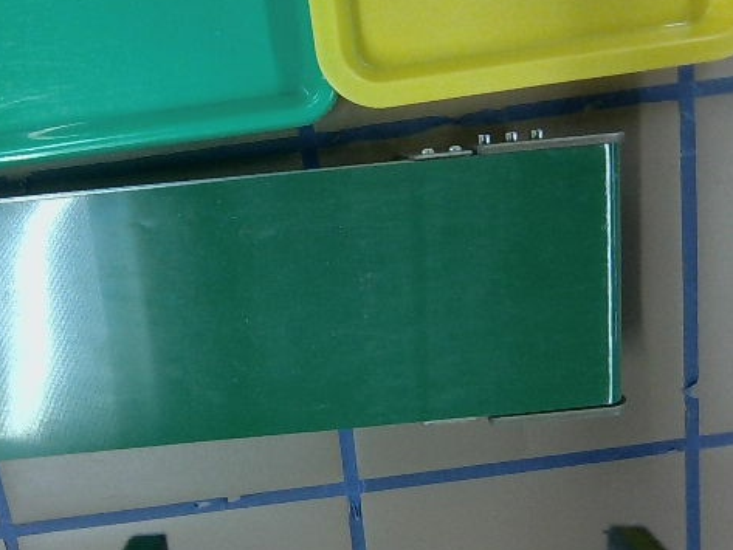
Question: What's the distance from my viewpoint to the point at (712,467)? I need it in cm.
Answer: 51.5 centimetres, roughly.

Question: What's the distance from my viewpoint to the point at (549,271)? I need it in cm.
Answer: 40.3 centimetres, roughly.

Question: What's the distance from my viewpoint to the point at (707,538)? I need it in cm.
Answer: 52.7 centimetres, roughly.

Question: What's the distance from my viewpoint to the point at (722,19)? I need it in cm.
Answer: 43.0 centimetres, roughly.

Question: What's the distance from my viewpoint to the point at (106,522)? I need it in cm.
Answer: 49.6 centimetres, roughly.

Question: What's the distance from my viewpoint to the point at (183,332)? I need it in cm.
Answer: 39.9 centimetres, roughly.

